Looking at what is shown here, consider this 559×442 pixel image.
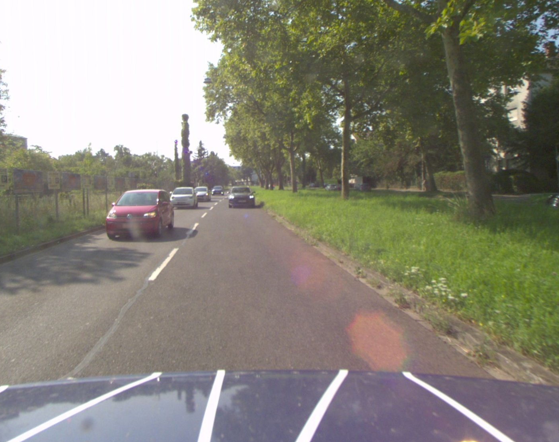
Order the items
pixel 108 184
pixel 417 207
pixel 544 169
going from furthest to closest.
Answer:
pixel 544 169
pixel 108 184
pixel 417 207

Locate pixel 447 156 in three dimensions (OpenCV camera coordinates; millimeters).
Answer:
(20742, -8412, 50163)

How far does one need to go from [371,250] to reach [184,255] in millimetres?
4181

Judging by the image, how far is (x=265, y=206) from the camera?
2514 cm

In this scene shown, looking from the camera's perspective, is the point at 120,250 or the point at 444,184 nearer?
the point at 120,250

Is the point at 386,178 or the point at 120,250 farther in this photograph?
the point at 386,178

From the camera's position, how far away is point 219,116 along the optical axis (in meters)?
34.0

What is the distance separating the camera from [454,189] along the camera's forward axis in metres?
46.5

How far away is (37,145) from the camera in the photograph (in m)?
43.1

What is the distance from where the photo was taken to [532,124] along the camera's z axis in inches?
1520

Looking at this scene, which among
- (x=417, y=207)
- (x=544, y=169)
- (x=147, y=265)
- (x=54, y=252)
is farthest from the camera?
(x=544, y=169)

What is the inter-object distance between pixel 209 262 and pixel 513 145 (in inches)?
1641

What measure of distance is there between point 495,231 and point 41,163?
132 feet

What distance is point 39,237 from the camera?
9.77 m

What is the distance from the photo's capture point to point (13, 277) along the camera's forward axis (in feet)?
20.8

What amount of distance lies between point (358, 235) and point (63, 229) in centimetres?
921

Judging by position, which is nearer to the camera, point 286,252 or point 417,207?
point 286,252

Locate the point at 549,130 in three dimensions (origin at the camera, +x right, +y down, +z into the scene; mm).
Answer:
(24548, -8650, 37946)

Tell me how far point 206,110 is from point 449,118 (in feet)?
81.3

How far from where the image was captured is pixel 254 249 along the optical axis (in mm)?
9405

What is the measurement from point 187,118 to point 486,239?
4411cm

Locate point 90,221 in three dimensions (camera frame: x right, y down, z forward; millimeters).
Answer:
(-7707, 76, 13597)

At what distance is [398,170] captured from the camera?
61.7 m
